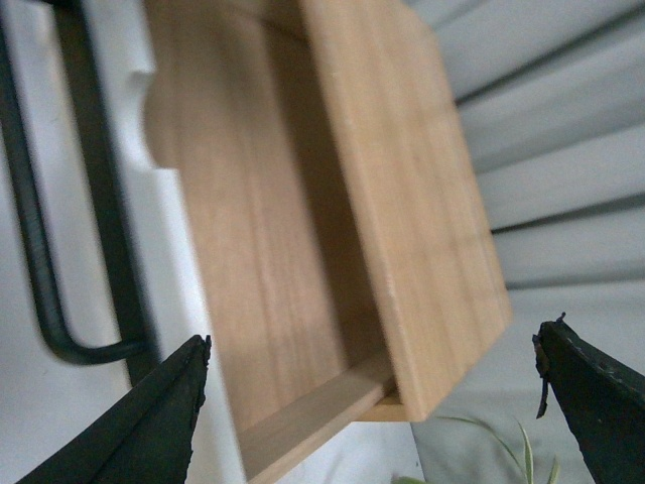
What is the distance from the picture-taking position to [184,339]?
5.78 inches

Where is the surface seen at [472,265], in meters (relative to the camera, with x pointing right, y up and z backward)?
(0.138, -0.017, -0.370)

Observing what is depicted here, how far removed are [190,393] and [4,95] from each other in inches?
5.19

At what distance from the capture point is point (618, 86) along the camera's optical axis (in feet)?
1.311

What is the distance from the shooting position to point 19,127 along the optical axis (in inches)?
5.67

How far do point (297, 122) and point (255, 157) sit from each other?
70 millimetres

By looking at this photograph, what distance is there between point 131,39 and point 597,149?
0.438 m

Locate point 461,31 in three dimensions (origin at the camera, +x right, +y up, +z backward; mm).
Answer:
(170, 265, -491)

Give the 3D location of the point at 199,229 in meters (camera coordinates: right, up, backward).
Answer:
(-0.075, 0.010, -0.241)

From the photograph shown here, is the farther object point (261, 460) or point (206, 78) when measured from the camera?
point (206, 78)

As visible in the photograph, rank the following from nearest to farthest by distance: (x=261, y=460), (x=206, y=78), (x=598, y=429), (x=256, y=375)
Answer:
(x=598, y=429), (x=261, y=460), (x=256, y=375), (x=206, y=78)

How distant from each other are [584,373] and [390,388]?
0.611 ft

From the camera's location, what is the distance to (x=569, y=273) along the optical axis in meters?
0.445

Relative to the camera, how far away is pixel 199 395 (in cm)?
9.7

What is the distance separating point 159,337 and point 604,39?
19.47 inches

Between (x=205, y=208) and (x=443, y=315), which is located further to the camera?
(x=443, y=315)

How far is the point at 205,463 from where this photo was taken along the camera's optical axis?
0.482 ft

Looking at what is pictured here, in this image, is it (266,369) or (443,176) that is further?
(443,176)

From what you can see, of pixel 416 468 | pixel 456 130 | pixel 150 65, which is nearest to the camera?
pixel 150 65

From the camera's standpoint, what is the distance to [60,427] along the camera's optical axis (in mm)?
272

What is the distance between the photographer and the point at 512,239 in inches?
18.93

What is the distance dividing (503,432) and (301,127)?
460 mm

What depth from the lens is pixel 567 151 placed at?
1.402ft
